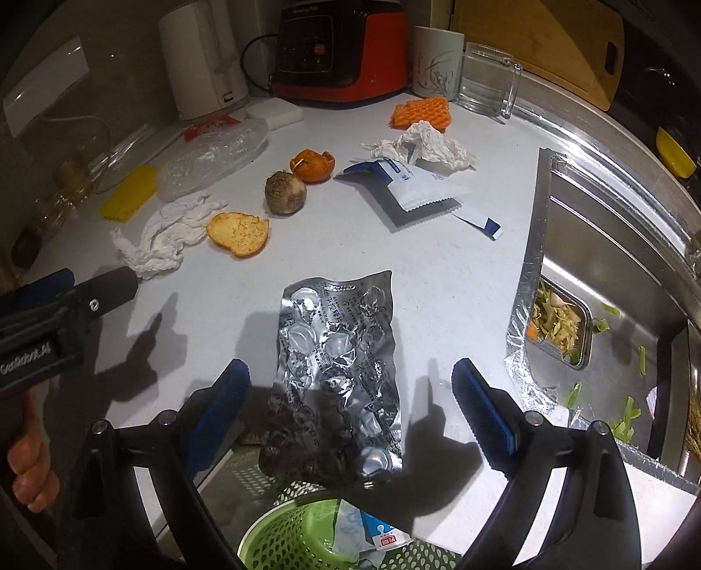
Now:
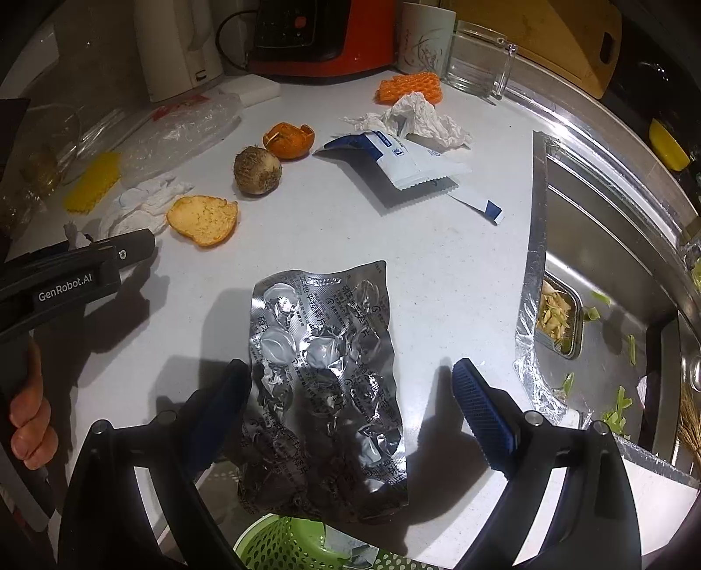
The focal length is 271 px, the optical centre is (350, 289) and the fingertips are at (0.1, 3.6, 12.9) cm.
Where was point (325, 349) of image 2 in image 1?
[340, 342]
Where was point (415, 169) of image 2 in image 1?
[421, 193]
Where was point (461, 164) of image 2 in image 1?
[462, 186]
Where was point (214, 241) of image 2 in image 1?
[248, 252]
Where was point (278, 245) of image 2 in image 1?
[304, 257]
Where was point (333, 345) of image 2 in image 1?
[347, 338]
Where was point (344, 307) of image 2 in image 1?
[357, 308]
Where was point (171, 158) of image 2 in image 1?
[207, 176]
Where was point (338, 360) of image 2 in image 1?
[350, 351]
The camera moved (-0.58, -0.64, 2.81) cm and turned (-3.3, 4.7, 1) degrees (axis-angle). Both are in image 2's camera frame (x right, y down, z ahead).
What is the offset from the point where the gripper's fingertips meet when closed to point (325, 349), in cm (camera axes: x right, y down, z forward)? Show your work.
Same point in image 1: (340, 342)
Lens distortion: small
Without the rotation = (340, 342) rotated by (3.3, -4.7, -1) degrees = (319, 327)
Disparity in y = 327 - 349 = -22 px
Pixels from centre = 327 - 289 = 38 px
Depth = (focal length × move down - pixels from centre × move ahead) / disparity = (271 × (-0.64) - 38 × 2.81) / (-22) = (-173.44 - 106.78) / (-22) = -280.22 / (-22) = 12.7 cm
Right of the camera = (x - centre x) × depth / focal length = (325 - 350) × 12.7 / 271 = -1.2 cm
Down from the camera = (y - centre y) × depth / focal length = (349 - 289) × 12.7 / 271 = 2.8 cm
Offset = (right, down, depth) - fingertips = (-1.2, 2.8, 12.7) - (0.1, 3.6, 12.9) = (-1.3, -0.8, -0.2) cm
Between the fingers? yes
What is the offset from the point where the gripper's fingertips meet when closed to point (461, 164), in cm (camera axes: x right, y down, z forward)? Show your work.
Same point in image 1: (462, 186)
Lens distortion: large, but it mostly cancels out here
Without the rotation = (462, 186) rotated by (3.3, -4.7, -1) degrees = (437, 169)
Disparity in x = 437 - 461 = -24 px
Pixels from centre = 437 - 350 = 87 px
Depth = (focal length × move right - pixels from centre × move ahead) / disparity = (271 × (-0.58) - 87 × 2.81) / (-24) = (-157.18 - 244.47) / (-24) = -401.65 / (-24) = 16.7 cm
Right of the camera ≈ 7.9 cm
Down from the camera ≈ -8.9 cm
Offset = (right, down, depth) - fingertips = (7.9, -8.9, 16.7) - (0.1, 3.6, 12.9) = (7.8, -12.5, 3.8) cm
Between the fingers? no
